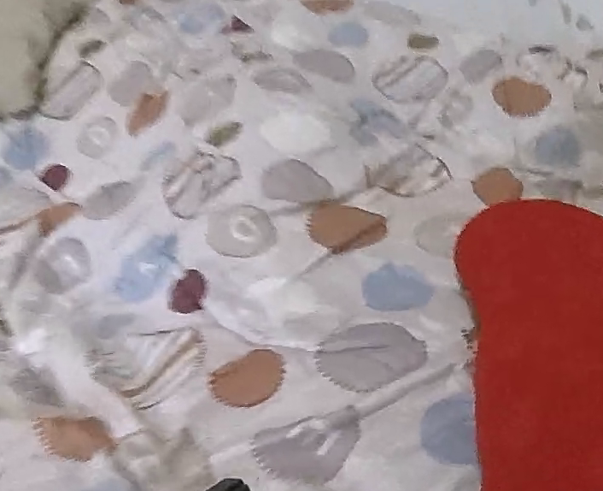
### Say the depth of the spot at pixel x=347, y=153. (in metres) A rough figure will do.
0.56 m

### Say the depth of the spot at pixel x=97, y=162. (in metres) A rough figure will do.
0.66 m

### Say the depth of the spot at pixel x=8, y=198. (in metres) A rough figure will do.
0.63 m

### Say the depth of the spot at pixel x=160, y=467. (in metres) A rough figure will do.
0.32 m

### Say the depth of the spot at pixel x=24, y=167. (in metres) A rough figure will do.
0.68 m

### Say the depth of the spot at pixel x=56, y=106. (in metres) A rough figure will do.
0.71 m

